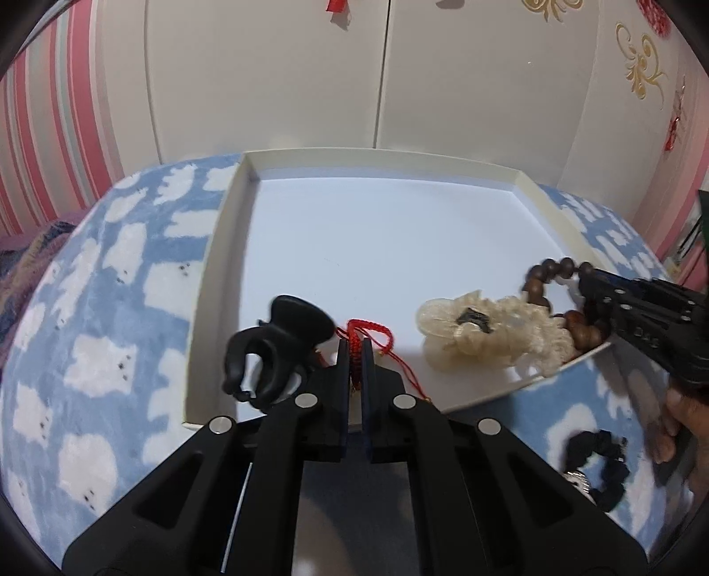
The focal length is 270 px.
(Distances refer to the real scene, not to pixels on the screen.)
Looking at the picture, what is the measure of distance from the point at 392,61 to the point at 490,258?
0.865 ft

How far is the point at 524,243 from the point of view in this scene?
0.786ft

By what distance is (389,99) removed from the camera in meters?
0.292

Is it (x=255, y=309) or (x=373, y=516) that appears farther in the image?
(x=255, y=309)

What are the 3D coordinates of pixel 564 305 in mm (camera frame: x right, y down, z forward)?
(184, 20, 187)

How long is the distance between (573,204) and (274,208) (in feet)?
1.540

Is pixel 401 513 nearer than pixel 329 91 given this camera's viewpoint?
Yes

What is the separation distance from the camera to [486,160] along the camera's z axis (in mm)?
368

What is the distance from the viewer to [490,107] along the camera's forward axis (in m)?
0.300

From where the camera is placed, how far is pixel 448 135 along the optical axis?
1.095 ft

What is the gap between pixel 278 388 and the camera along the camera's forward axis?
3.88 inches

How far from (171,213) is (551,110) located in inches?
21.98

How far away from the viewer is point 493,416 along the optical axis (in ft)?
0.406

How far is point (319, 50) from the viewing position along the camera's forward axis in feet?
0.774

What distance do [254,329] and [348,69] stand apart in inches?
12.60

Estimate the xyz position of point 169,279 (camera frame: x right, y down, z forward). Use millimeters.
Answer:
(-131, -2, 163)

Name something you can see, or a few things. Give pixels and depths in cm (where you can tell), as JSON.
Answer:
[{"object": "red braided cord bracelet", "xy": [356, 345]}, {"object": "black fabric scrunchie", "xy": [598, 465]}, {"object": "shallow white cardboard tray", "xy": [213, 284], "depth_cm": 14.1}]

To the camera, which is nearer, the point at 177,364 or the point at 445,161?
the point at 177,364
